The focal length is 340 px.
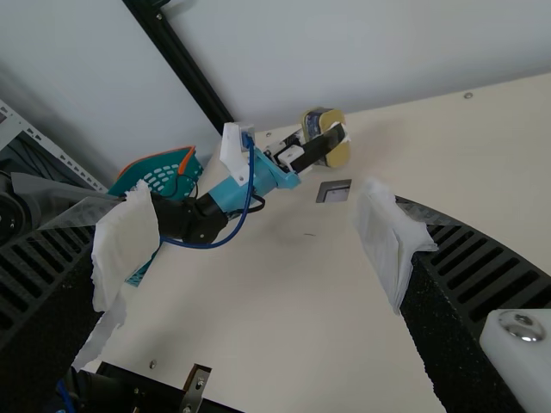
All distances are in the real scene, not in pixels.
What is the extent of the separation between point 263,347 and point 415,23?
1.991ft

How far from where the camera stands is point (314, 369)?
43.9 cm

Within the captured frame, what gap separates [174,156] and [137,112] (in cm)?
22.8

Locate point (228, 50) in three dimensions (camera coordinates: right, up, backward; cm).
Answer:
(-10.8, 35.4, -76.4)

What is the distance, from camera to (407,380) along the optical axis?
0.382 m

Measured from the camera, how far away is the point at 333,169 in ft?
2.157

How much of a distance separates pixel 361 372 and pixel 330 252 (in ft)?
0.604

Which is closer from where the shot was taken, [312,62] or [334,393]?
[334,393]

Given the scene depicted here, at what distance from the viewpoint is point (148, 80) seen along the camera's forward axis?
927mm

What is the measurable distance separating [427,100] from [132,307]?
72.1 cm

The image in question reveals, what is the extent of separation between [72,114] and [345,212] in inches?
42.31

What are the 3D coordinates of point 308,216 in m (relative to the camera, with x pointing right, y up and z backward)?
(0.059, -0.019, -0.611)

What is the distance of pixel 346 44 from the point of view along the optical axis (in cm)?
66.9

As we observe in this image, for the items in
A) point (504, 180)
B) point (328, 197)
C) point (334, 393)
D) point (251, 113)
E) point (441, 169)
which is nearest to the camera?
point (334, 393)

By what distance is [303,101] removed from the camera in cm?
81.0

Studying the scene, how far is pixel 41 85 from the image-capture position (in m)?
1.101

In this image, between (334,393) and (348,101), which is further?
(348,101)

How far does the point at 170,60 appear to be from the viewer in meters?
0.798

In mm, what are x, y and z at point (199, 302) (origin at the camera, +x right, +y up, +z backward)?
(-138, -173, -606)

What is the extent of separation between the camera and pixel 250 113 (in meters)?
0.892

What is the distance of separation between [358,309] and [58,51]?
3.451ft

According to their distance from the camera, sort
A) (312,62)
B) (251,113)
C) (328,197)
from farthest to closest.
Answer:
(251,113)
(312,62)
(328,197)

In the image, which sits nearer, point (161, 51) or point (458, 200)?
point (458, 200)
